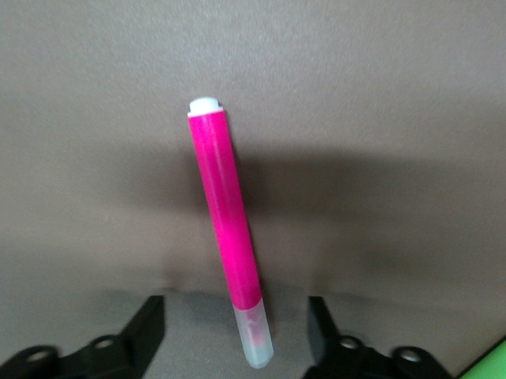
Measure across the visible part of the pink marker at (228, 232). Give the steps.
True size ≈ 1.6 cm
Edges: (216, 235), (249, 228)
Apparent size = √((249 - 216)² + (235 - 228)²) = 34 px
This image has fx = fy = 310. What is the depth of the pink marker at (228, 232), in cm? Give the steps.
Depth = focal length · true size / apparent size = 310 · 1.6 / 34 = 14.6 cm
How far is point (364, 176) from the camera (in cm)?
14.3
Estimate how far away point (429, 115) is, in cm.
13.4
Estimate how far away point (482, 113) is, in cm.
13.3
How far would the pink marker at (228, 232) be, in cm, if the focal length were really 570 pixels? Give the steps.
Depth = focal length · true size / apparent size = 570 · 1.6 / 34 = 26.8 cm
